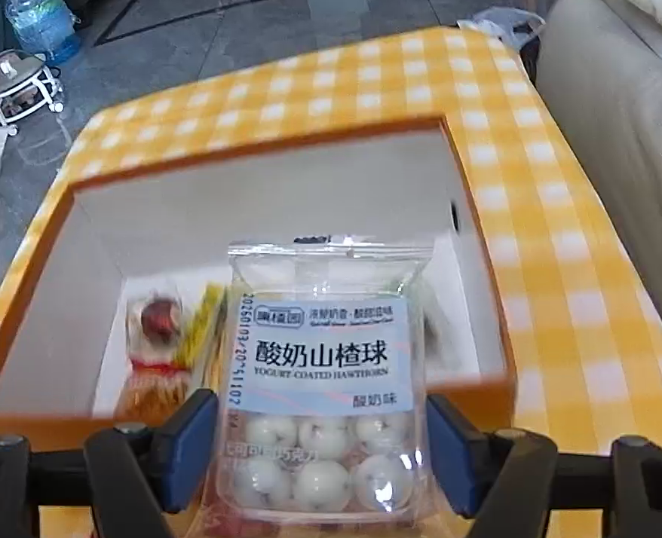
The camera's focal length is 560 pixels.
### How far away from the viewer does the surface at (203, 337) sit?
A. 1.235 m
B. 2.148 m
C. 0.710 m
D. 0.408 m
D. 0.408 m

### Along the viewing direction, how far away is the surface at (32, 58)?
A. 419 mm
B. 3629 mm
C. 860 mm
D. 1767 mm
D. 1767 mm

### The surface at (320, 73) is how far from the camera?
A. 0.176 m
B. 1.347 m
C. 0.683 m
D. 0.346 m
C. 0.683 m

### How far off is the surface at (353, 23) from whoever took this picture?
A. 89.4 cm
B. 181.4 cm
B. 181.4 cm

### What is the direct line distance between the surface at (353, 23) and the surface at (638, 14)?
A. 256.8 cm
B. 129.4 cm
B. 129.4 cm

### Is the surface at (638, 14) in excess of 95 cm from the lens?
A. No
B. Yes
A. No

